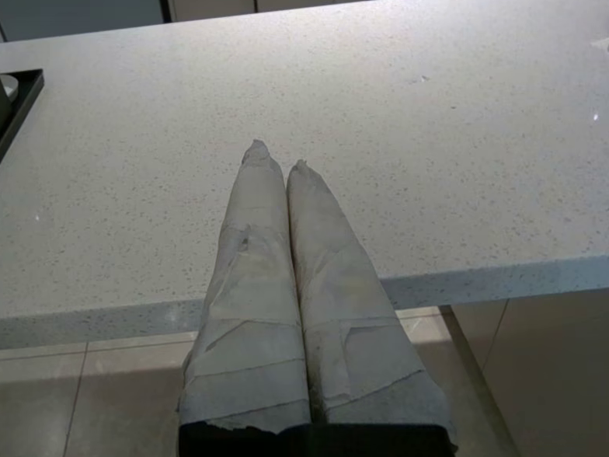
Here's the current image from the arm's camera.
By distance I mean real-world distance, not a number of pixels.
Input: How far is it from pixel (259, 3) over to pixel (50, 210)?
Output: 173 cm.
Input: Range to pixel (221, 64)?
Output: 67 cm.
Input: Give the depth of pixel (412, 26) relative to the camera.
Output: 74 cm.
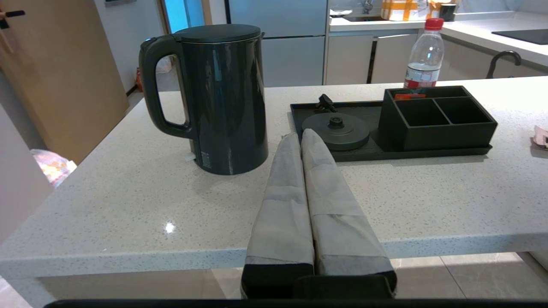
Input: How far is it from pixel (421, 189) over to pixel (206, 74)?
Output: 38 cm.
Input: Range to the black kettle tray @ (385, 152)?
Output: 53 cm.
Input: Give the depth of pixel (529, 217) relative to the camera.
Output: 39 cm.
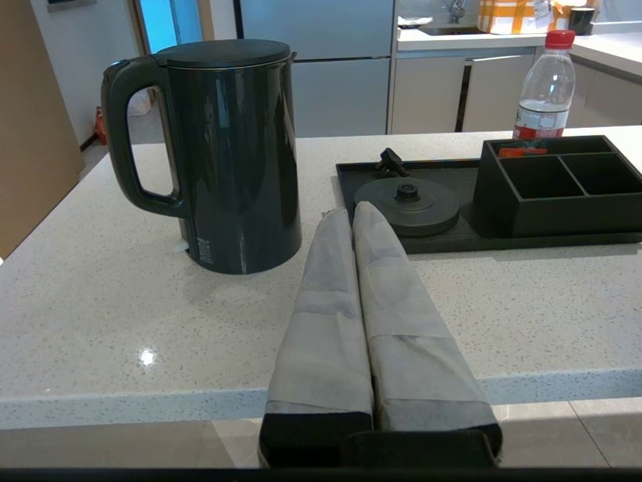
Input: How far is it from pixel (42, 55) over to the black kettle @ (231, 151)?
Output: 267 cm.
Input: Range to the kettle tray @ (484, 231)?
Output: 55 cm.
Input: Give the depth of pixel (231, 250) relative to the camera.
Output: 47 cm.
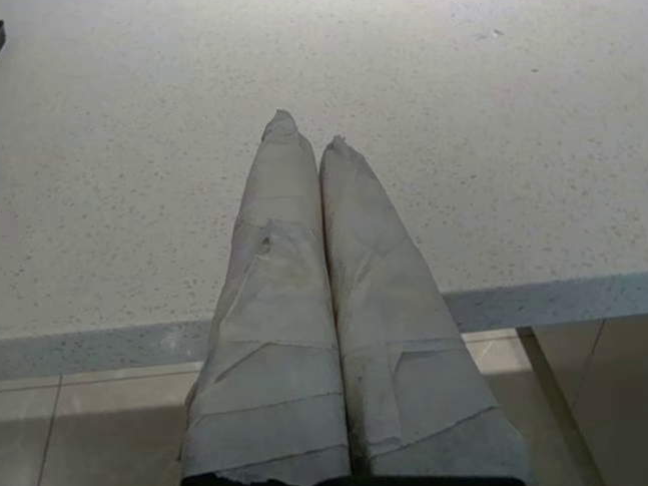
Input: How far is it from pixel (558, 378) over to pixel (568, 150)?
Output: 88 cm.
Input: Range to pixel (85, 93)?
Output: 56 cm.
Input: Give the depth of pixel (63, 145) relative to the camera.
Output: 50 cm.
